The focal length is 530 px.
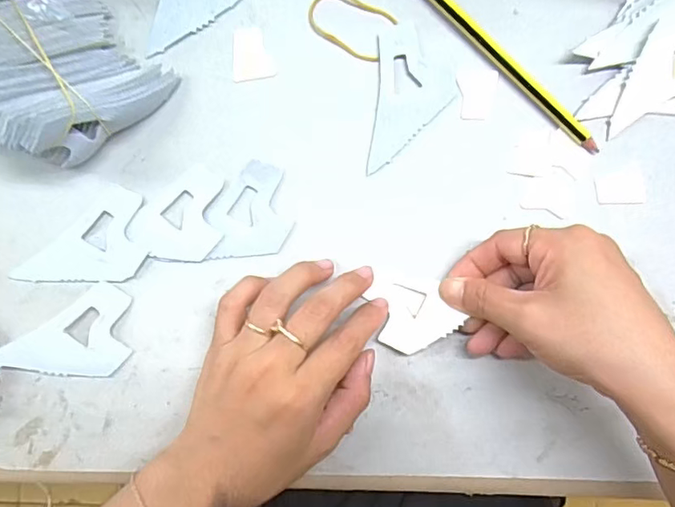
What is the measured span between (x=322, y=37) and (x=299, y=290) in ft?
0.476

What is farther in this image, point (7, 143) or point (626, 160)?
point (626, 160)

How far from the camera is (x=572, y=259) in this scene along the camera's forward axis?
255 mm

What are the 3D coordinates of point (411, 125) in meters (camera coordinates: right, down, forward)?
(0.043, -0.074, 0.309)

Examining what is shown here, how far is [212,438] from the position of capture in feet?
0.884

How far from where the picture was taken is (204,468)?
0.270 metres

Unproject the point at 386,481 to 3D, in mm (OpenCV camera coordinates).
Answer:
(30, 139, 325)

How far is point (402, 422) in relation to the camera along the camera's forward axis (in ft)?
1.053

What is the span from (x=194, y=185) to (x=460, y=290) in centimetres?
16.2

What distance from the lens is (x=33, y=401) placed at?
0.314m

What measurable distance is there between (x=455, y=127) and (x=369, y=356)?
0.141m

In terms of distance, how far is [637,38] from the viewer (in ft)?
0.962

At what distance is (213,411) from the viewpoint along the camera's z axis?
0.905ft

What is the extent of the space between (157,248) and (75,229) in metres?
0.048

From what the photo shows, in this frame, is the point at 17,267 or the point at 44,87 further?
the point at 17,267

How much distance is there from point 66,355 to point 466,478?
0.248 m

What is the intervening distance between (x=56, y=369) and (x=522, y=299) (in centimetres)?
26.1

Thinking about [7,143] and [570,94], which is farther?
[570,94]

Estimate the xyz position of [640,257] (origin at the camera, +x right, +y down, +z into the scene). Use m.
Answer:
(0.180, 0.002, 0.317)

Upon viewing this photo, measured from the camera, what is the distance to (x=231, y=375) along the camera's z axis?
0.906ft

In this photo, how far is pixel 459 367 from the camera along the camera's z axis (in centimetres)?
32.1
